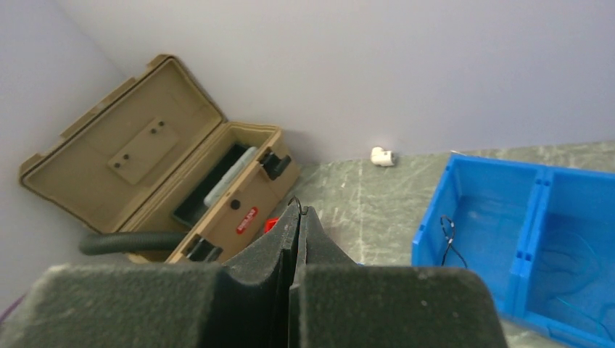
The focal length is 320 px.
(1) Order the surface at (523, 62) and the surface at (272, 215) by distance to the camera: which is closest?
Solution: surface at (523, 62)
(2) Pick the farther one: the surface at (542, 254) or the surface at (217, 72).
Solution: surface at (217, 72)
(3) How far does the camera sit from the surface at (58, 178) in centimetres?
Solution: 68.4
(4) Please report the distance between the lens and the surface at (225, 50). (Unit: centimetres)
Solution: 74.7
(5) camera to the surface at (207, 89) distance pls
(Unit: centimetres)
Solution: 87.0
(6) Estimate, in the real 3D scene, the distance from the surface at (542, 254) to the surface at (207, 89). (Unit: centimetres)
Solution: 84.7
